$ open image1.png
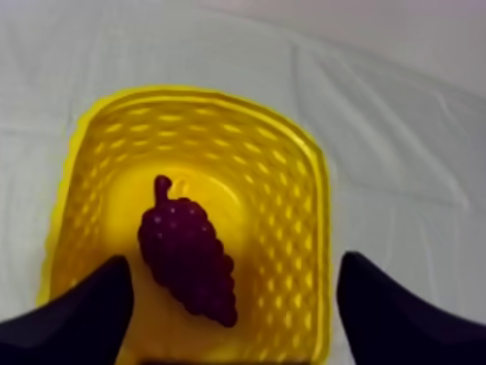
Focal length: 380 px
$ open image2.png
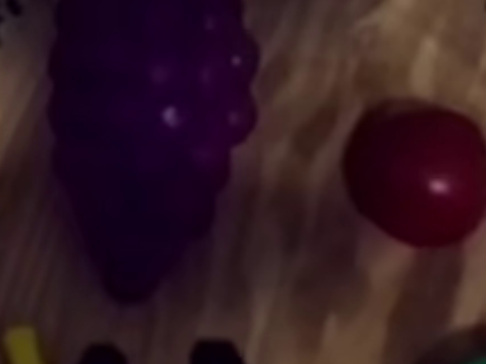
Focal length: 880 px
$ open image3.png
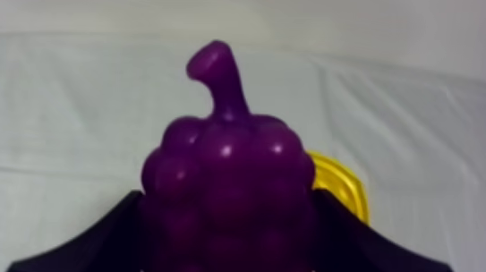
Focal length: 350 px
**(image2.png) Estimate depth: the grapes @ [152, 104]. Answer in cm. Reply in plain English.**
The depth of the grapes @ [152, 104] is 26.5 centimeters.

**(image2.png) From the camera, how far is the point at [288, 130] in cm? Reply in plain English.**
The range from the camera to the point at [288, 130] is 32.2 centimeters.

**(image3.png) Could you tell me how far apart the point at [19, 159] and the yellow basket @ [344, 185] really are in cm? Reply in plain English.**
The 3D distance between the point at [19, 159] and the yellow basket @ [344, 185] comes to 37.0 centimeters.

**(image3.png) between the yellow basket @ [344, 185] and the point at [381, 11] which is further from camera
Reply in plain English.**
Of the yellow basket @ [344, 185] and the point at [381, 11], the one farther from the camera is the point at [381, 11].

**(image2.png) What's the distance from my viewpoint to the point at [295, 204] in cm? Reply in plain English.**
The z-distance from the camera to the point at [295, 204] is 32.1 centimeters.

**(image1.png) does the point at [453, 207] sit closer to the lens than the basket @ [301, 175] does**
nope

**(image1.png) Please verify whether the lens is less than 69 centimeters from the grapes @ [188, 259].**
yep

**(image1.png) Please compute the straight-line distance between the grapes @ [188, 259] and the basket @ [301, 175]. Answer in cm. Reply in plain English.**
The 3D distance between the grapes @ [188, 259] and the basket @ [301, 175] comes to 11.9 centimeters.

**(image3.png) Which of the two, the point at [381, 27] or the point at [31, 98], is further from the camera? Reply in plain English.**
Of the two, the point at [381, 27] and the point at [31, 98], the farther is the point at [381, 27].

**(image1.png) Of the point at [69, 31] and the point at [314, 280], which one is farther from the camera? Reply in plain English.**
For the point at [314, 280] versus the point at [69, 31], the deeper object is the point at [69, 31].

